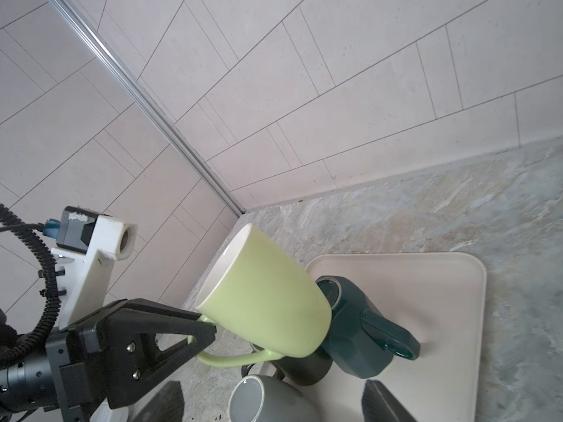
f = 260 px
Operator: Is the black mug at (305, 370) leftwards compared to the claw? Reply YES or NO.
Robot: NO.
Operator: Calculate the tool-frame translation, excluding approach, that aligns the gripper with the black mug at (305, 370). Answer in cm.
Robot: Right by 4.2 cm; down by 20.4 cm.
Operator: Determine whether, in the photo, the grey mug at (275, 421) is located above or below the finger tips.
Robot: Below.
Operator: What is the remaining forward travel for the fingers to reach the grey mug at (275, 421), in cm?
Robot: ~10.3 cm.
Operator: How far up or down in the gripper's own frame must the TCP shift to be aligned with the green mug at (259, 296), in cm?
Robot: Down by 3.0 cm.
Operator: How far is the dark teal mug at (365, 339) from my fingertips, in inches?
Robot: ~8.7 in.
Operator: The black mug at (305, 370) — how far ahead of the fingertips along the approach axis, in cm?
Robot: ~17.5 cm.
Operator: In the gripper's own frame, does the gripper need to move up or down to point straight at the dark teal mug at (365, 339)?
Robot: Down.
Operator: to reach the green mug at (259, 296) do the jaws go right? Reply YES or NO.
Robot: NO.
